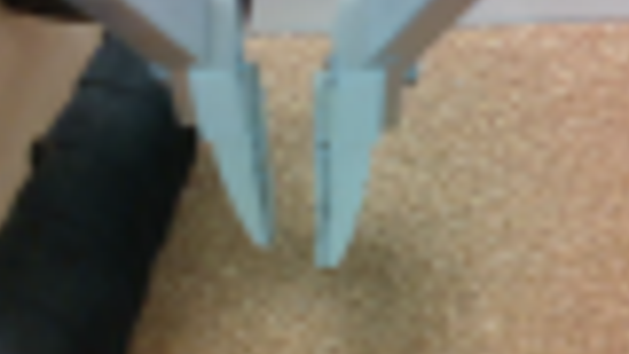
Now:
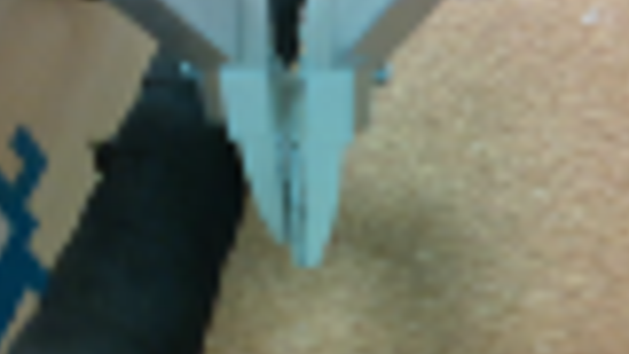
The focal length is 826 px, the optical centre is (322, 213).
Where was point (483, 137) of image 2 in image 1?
[298, 164]
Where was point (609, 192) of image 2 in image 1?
[400, 212]
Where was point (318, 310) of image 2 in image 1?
hidden
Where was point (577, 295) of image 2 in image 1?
[359, 305]
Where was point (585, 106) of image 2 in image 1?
[392, 135]
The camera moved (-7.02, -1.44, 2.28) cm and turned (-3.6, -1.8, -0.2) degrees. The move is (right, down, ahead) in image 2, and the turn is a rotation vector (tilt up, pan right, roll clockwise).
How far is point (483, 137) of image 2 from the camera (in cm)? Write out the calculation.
Same point in image 1: (298, 164)
Lens distortion: small
With the camera's turn undone = (298, 164) rotated by (3.6, 1.8, 0.2) degrees = (324, 112)
Disparity in x = 324 - 483 = -159 px
Pixels from centre = 324 - 322 = 2 px
Depth = (focal length × move right - pixels from centre × move ahead) / disparity = (826 × (-7.02) - 2 × 2.28) / (-159) = (-5798.52 - 4.56) / (-159) = -5803.08 / (-159) = 36.5 cm
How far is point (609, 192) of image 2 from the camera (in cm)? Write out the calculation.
Same point in image 1: (400, 212)
Lens distortion: small
With the camera's turn undone = (400, 212) rotated by (3.6, 1.8, 0.2) degrees = (427, 160)
Disparity in x = 427 - 609 = -182 px
Pixels from centre = 427 - 322 = 105 px
Depth = (focal length × move right - pixels from centre × move ahead) / disparity = (826 × (-7.02) - 105 × 2.28) / (-182) = (-5798.52 - 239.4) / (-182) = -6037.92 / (-182) = 33.2 cm
